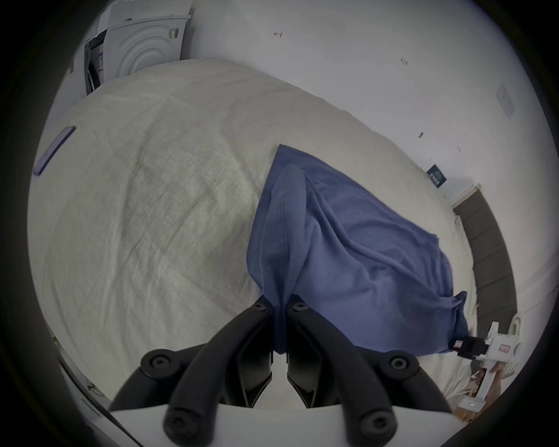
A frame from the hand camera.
> I'd like the distance from the camera to the surface at column 236, row 175. I need it in inches. Leave out the unit.
8.7
> Depth estimate for the surface at column 281, row 224, please. I need it in inches. Leave out the unit.
6.0
> Measure the straight-line distance from the surface at column 191, row 91 to the surface at column 221, row 239. I need it in inches. Leave out the unit.
16.7
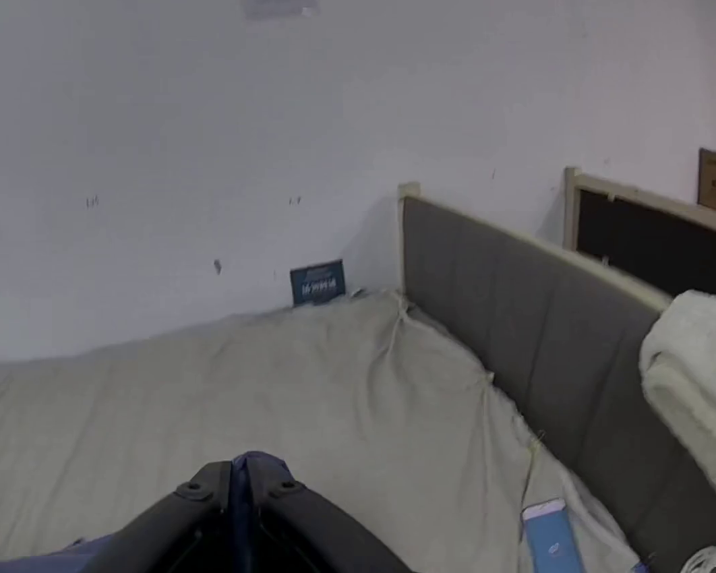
> I'd like the distance from the camera to the surface at column 353, row 242. I need it in inches. Leave out the unit.
49.6
> Depth estimate for the surface at column 332, row 356, please. I need it in inches. Leave out the unit.
34.4
> Measure the straight-line distance from the surface at column 315, row 100 to the surface at column 152, row 102. I need it in inches. Leave out the unit.
18.9
